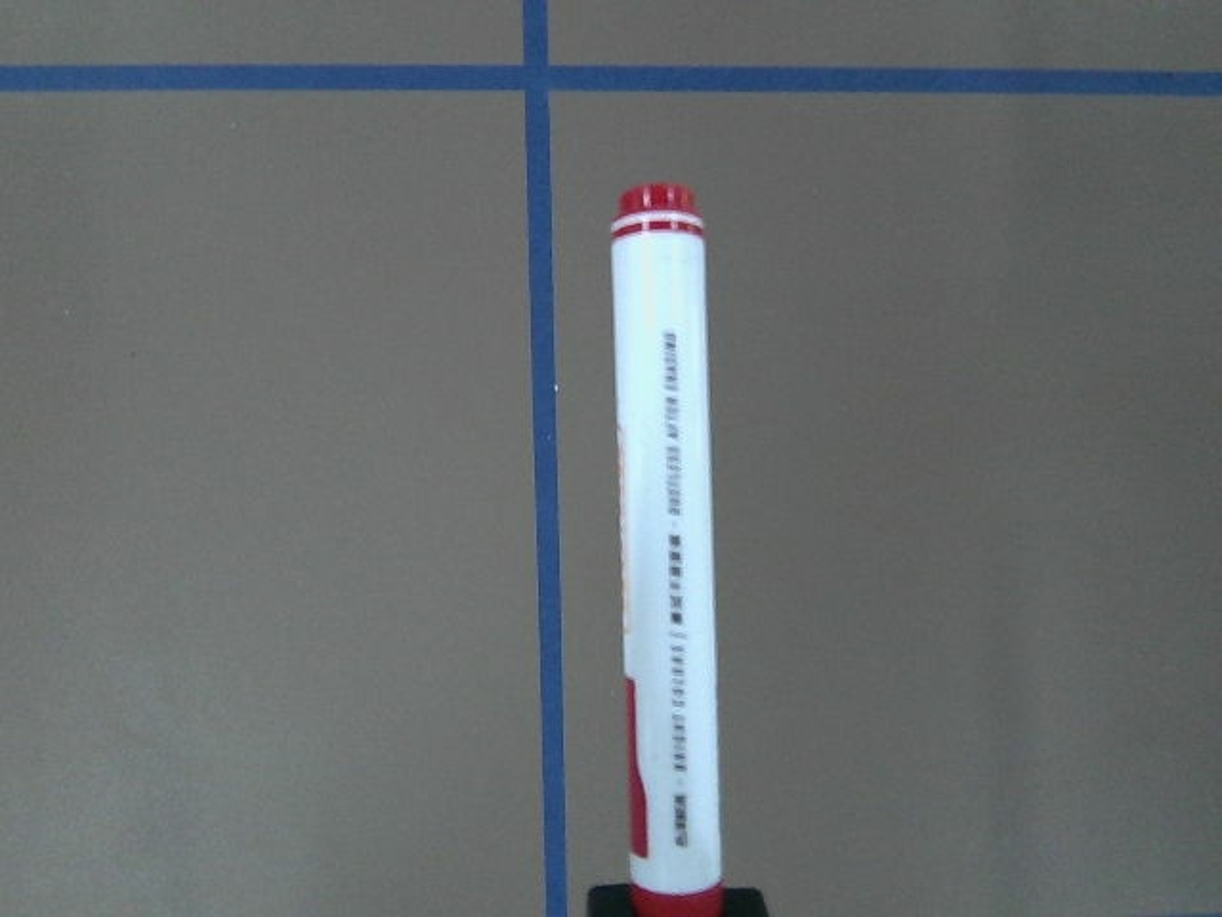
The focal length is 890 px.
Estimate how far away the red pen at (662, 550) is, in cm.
12.7
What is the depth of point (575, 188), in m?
0.374
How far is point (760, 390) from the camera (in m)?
0.391
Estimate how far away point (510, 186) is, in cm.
37.2
